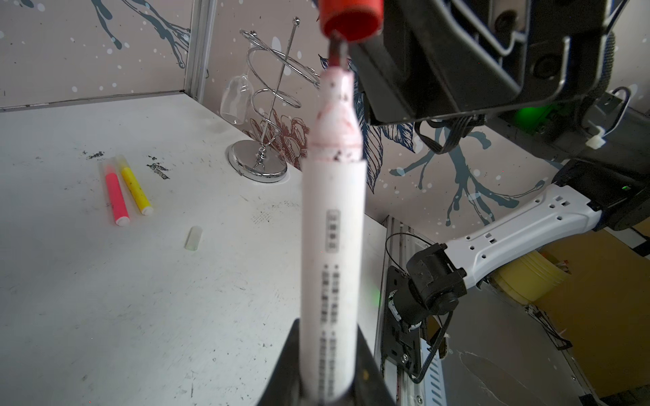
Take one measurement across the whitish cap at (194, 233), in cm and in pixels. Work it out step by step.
Actual span: about 4.1 cm
Edge pixels: (189, 250), (197, 225)
Apparent span = sqrt((197 - 189)^2 + (250 - 225)^2) = 26 px
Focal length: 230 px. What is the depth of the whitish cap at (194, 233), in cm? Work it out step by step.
Depth = focal length * actual span / apparent span = 230 * 4.1 / 26 = 36.3 cm
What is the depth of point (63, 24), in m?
0.418
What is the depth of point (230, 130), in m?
0.651
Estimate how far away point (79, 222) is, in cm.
30.7
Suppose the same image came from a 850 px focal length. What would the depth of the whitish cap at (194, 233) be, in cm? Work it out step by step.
Depth = focal length * actual span / apparent span = 850 * 4.1 / 26 = 134.0 cm
